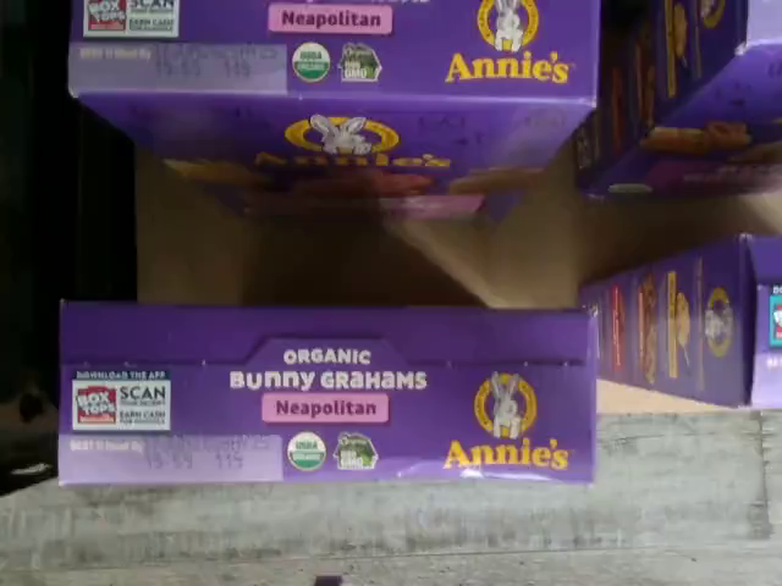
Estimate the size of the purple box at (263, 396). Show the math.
Actual size ≈ 13.5 cm
Endpoints: (61, 393), (595, 401)
Size in the image = √((595 - 61)² + (401 - 393)²) = 534 px
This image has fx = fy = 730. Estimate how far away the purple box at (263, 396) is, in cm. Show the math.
Depth = focal length × actual size / size in the image = 730 × 13.5 / 534 = 18.5 cm
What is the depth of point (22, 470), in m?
0.256
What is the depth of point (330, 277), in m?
0.395
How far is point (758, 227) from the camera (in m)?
0.389
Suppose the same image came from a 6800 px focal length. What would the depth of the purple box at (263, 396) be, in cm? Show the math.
Depth = focal length × actual size / size in the image = 6800 × 13.5 / 534 = 171.9 cm
